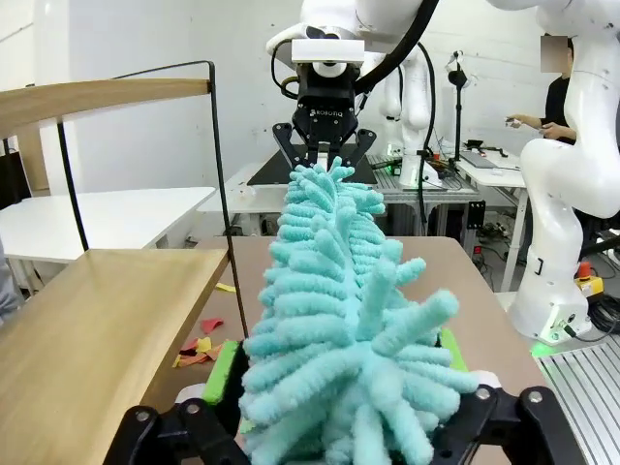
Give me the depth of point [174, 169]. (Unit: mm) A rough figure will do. about 2503 mm
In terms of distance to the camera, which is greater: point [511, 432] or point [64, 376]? point [64, 376]
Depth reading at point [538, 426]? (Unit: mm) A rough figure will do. about 76 mm
